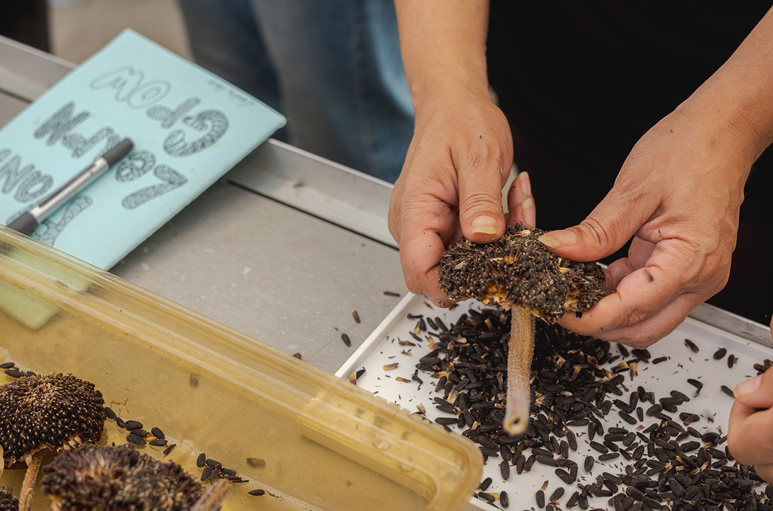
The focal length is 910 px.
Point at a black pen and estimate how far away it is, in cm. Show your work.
Location: (69, 188)
Edge pixels: (15, 229), (131, 143)
Apparent size = √((131 − 15)² + (229 − 143)²) = 144 px
Real size ≈ 12.5 cm
Depth = focal length × real size ÷ apparent size = 910 × 12.5 ÷ 144 = 79.0 cm
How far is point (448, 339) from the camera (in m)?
0.686
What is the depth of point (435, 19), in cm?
74.6
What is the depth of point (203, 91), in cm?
88.3
